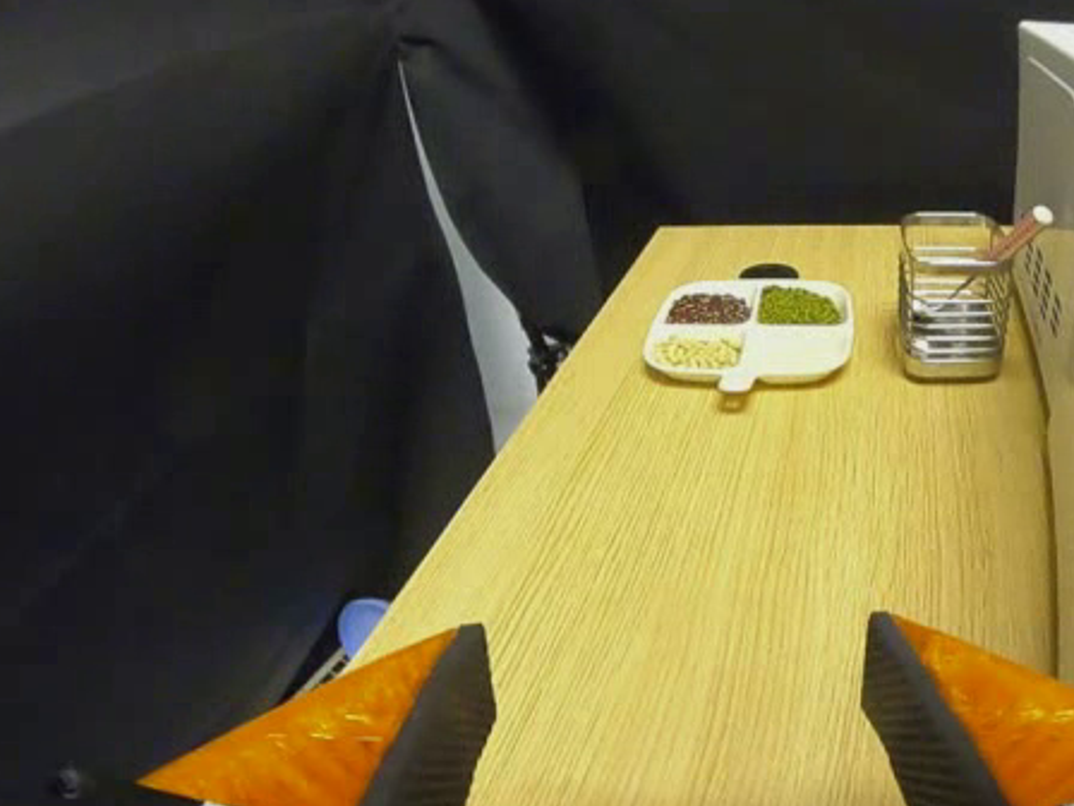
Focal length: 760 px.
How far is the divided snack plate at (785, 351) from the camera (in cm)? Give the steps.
True size ≈ 16.3 cm
Opposite edges: (648, 335), (852, 335)
Apparent size = 852 - 648 = 204 px
Depth = focal length * true size / apparent size = 760 * 16.3 / 204 = 60.7 cm
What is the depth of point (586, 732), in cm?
29.6
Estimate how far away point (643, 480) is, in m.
0.47
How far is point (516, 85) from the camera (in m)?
0.97
